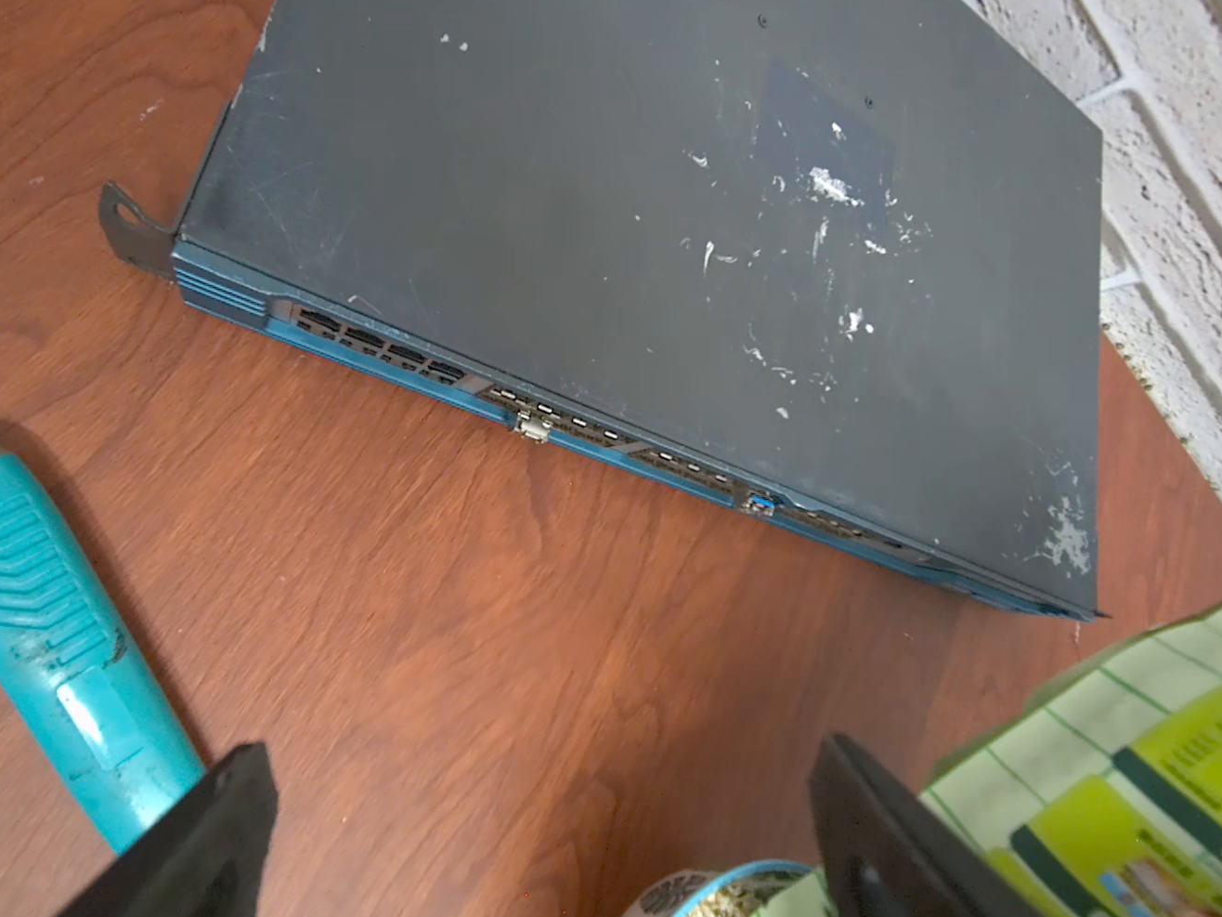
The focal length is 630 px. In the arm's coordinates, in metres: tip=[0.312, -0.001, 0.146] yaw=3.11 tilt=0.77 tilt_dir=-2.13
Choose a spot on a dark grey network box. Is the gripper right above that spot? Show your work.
Dark grey network box: pixel (639, 169)
Going straight down, the gripper lands at: (375, 631)
Gap right in the image ≈ 0.080 m
Gap up in the image ≈ 0.156 m
Image right, in the arm's axes = (cos(yaw), sin(yaw)) = (cos(3.11), sin(3.11)) = (-1.000, 0.032)
Image up, in the arm's axes = (-sin(yaw), cos(yaw)) = (-0.032, -1.000)
Move = gap right × image right + gap up × image up = 0.080 × (-1.000, 0.032) + 0.156 × (-0.032, -1.000) = (-0.085, -0.153) m
Goal = tip + move = (0.312, -0.001) + (-0.085, -0.153) = (0.227, -0.154) m
Distance to move = √((-0.085)² + (-0.153)²) = 0.175 m
Lined up (within 0.02 m)? 0.175 ≥ 0.02, so no
